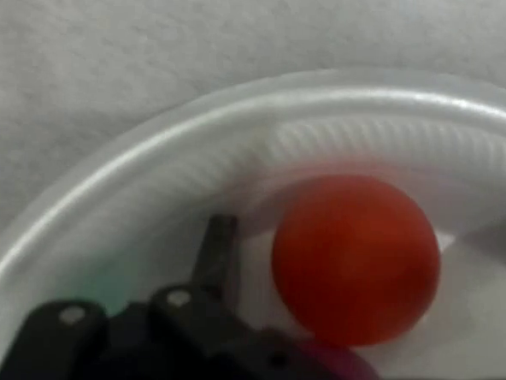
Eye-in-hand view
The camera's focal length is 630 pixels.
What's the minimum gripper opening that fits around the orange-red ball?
43 mm.
